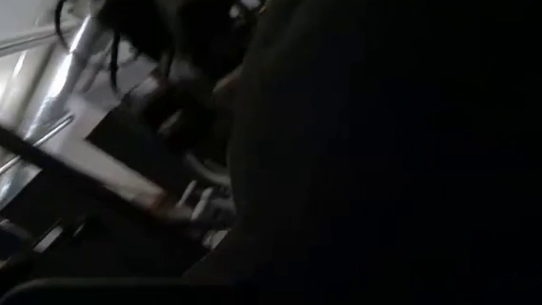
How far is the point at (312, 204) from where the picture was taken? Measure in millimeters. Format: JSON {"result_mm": 66}
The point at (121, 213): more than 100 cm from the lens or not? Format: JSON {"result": false}
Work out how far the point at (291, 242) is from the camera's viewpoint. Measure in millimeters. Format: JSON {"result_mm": 66}
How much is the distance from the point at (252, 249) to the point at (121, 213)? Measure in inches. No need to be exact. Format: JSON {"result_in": 26}
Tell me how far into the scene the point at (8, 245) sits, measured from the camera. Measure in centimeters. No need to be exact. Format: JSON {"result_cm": 199}
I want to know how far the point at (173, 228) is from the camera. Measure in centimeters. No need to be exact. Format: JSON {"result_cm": 67}
